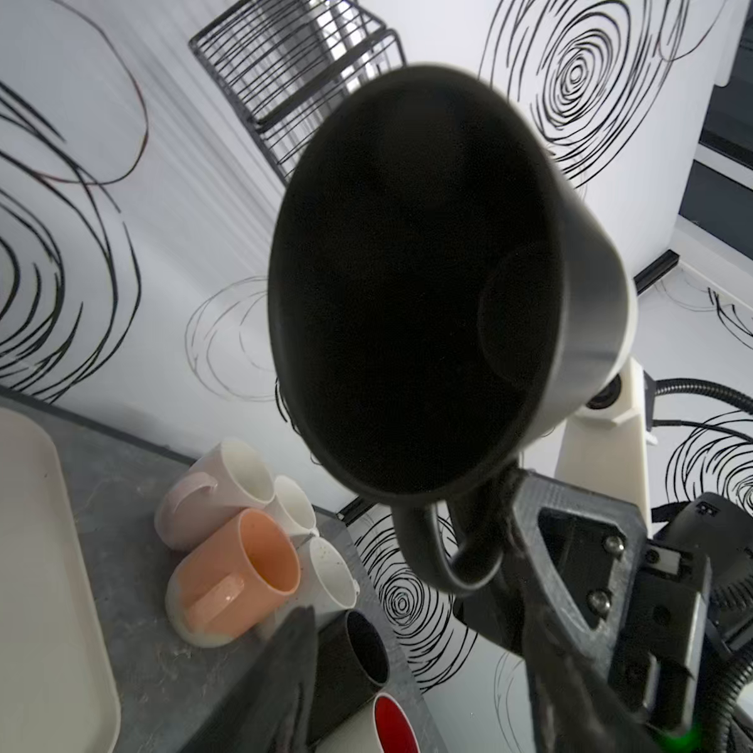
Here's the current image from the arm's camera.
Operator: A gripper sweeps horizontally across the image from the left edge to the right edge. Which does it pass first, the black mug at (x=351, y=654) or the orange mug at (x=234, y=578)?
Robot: the orange mug
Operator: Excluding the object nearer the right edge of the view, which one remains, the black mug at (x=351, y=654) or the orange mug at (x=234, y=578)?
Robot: the orange mug
